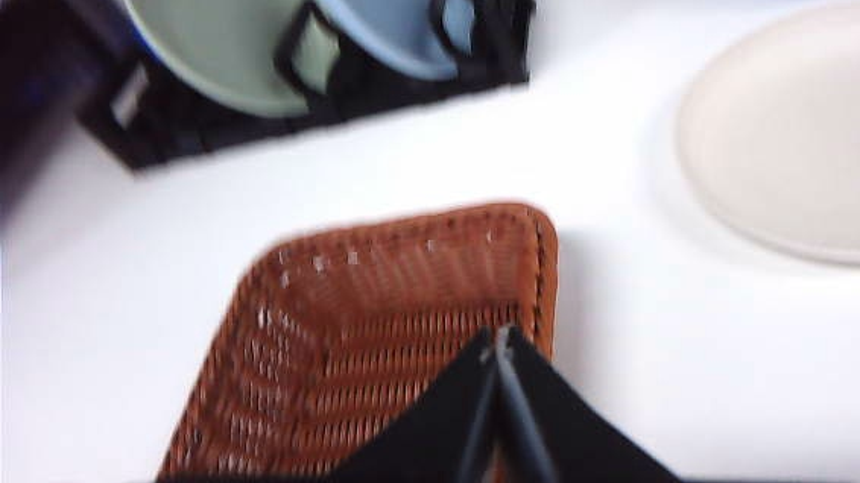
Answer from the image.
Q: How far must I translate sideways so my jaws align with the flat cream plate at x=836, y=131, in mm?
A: 200 millimeters right
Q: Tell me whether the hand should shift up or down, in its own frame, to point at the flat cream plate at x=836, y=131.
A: down
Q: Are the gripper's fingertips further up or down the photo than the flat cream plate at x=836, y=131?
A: down
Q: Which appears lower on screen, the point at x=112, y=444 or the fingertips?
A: the point at x=112, y=444
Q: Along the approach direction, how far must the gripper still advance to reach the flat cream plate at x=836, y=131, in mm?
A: about 293 millimeters
